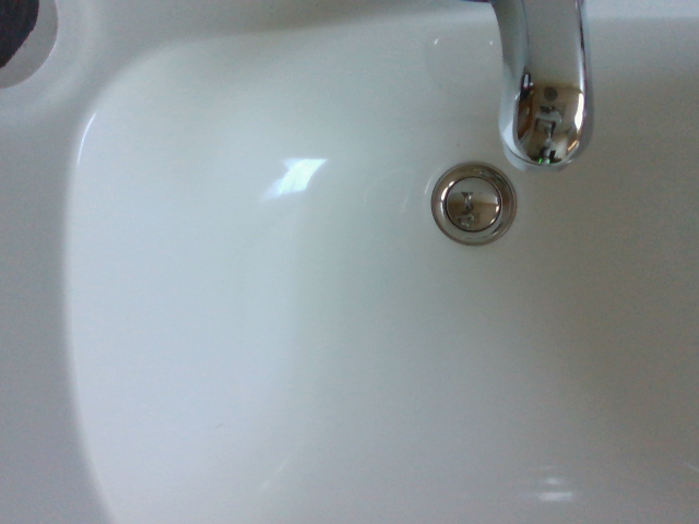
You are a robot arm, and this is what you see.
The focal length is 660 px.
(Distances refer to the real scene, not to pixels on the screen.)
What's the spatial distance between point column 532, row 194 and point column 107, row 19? 26.2 cm
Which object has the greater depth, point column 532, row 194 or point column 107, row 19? Point column 532, row 194
